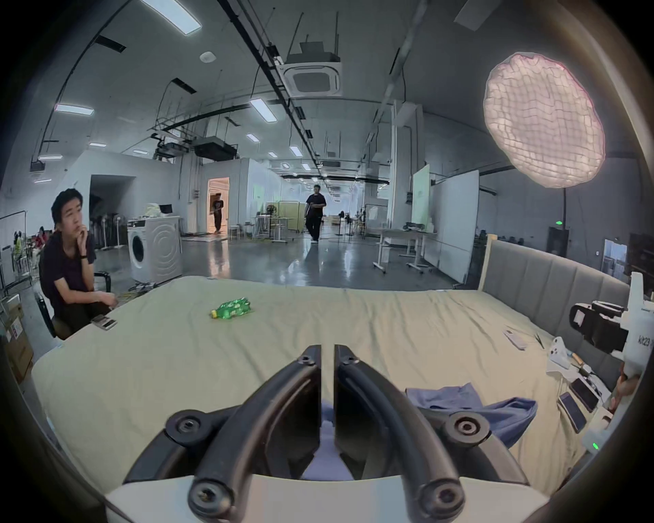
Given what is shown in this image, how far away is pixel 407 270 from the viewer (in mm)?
3388

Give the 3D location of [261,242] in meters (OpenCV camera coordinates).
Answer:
(-1.898, -0.560, 5.392)

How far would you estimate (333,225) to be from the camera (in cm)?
709.5

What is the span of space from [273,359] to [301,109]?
7.567 m

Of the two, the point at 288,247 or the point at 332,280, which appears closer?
the point at 332,280

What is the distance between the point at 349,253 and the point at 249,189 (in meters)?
4.474

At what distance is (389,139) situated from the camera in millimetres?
5881

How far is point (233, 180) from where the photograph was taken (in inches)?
243.78

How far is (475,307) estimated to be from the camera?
31.78 inches

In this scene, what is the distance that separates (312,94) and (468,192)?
322.8 centimetres

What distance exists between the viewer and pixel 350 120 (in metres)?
5.862

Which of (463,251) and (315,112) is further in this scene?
(315,112)

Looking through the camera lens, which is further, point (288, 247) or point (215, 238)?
point (215, 238)

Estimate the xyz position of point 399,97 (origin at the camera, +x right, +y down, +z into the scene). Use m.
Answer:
(2.234, -5.114, 4.327)

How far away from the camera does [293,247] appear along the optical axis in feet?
16.430

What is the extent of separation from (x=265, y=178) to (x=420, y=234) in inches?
247.72

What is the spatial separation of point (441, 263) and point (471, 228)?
1071mm

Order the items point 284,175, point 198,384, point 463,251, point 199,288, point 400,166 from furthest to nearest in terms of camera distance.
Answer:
1. point 284,175
2. point 400,166
3. point 463,251
4. point 199,288
5. point 198,384

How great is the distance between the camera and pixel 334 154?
7.535m

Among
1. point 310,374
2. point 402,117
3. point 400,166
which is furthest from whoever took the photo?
point 400,166

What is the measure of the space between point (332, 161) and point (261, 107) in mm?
4279

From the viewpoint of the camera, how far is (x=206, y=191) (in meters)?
6.184

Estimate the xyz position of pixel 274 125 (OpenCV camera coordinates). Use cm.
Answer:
(-190.8, -495.6, 573.5)
